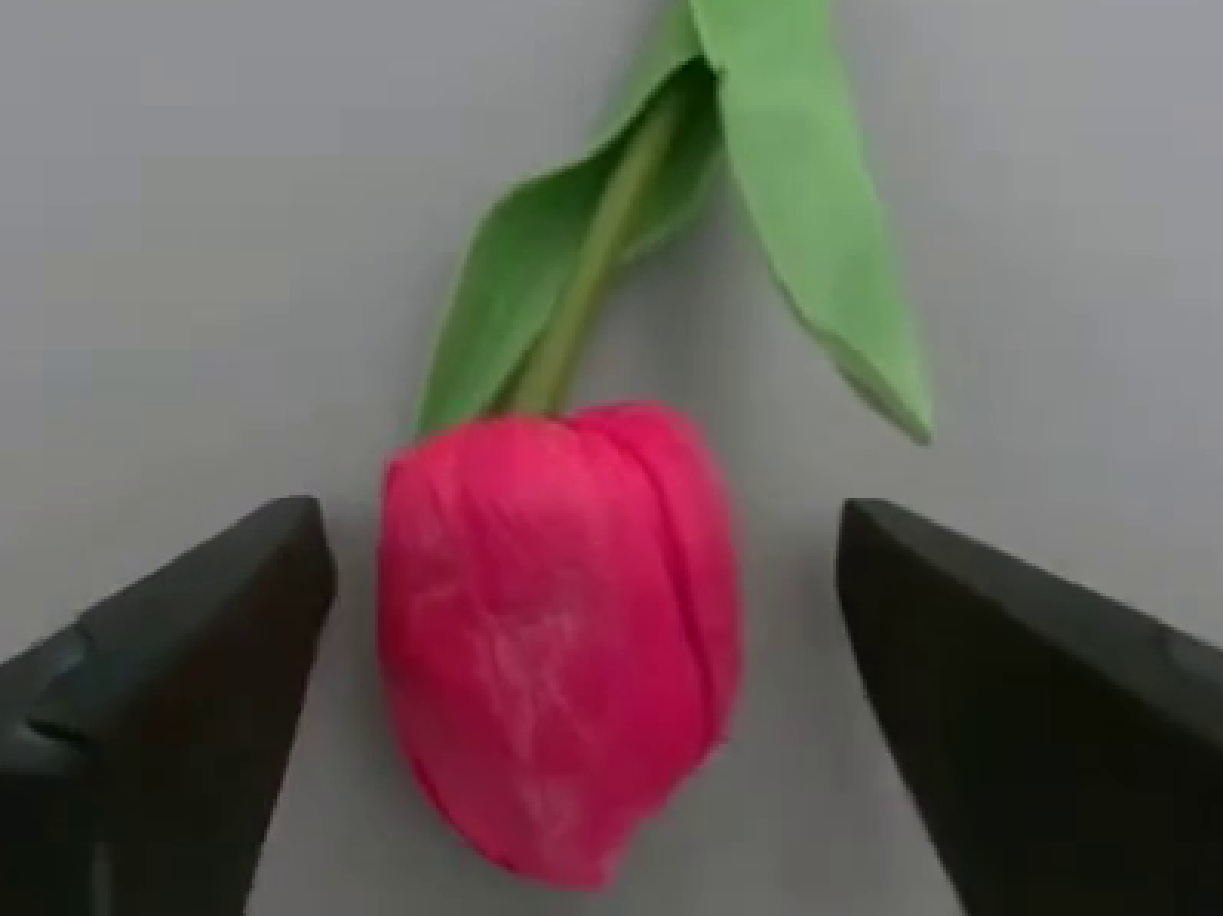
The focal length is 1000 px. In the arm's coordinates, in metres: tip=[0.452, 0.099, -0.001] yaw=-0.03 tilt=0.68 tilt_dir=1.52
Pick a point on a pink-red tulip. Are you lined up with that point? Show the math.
Pink-red tulip: at (557, 637)
Where the gripper would land, going straight down: (587, 538)
Error right in the image ~ -0.005 m
Error up in the image ~ -0.012 m
Image right, in the arm's axes = (cos(yaw), sin(yaw)) = (cos(-0.03), sin(-0.03)) = (1.000, -0.030)
Image up, in the arm's axes = (-sin(yaw), cos(yaw)) = (0.030, 1.000)
Move = error right * image right + error up * image up = -0.005 * (1.000, -0.030) + (-0.012) * (0.030, 1.000) = (-0.005, -0.012) m
Goal = tip + move = (0.452, 0.099) + (-0.005, -0.012) = (0.447, 0.087) m
Length of the move = sqrt((-0.005)**2 + (-0.012)**2) = 0.013 m
Lined up (within 0.02 m)? 0.013 < 0.02, so yes
